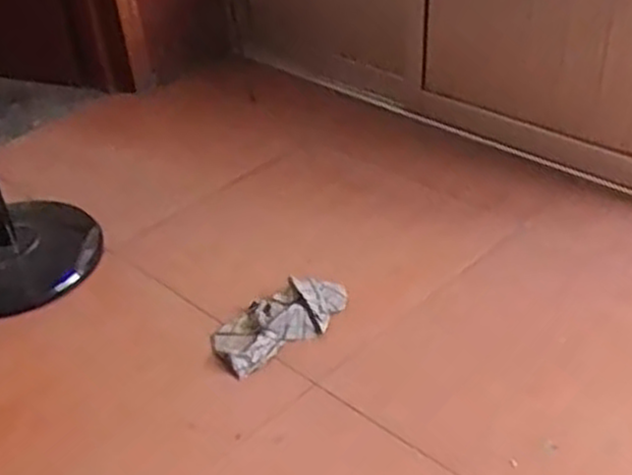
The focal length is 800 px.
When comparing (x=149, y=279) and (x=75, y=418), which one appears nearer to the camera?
(x=75, y=418)

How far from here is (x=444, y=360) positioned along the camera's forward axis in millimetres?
1336

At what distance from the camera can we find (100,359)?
1373mm

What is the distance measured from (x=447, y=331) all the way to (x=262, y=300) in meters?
0.331

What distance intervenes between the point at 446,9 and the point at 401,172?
0.360 m

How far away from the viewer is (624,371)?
129.0cm

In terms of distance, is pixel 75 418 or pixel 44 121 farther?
pixel 44 121

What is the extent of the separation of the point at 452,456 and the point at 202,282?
0.585 m

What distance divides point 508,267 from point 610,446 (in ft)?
1.512

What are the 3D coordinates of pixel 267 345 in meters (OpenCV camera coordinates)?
(-0.084, 0.185, 1.358)

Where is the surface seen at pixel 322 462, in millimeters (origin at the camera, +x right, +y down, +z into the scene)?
(9, 329, 1146)

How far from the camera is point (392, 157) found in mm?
1919

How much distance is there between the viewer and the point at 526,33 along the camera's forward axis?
1.729m

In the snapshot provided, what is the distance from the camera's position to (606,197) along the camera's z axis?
170.9 cm

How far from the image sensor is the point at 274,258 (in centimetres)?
152.7

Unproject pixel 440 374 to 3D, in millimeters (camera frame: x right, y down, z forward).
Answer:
(203, 226, 1308)

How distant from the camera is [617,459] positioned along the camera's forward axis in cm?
114.6

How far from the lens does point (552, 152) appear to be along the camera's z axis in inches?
71.91

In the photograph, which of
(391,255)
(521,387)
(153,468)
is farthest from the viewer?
(391,255)

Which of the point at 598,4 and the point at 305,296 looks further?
the point at 598,4

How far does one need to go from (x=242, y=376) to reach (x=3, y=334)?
454 mm

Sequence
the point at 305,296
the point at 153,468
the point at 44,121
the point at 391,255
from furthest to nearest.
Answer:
the point at 44,121, the point at 391,255, the point at 305,296, the point at 153,468

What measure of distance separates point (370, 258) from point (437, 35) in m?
0.609
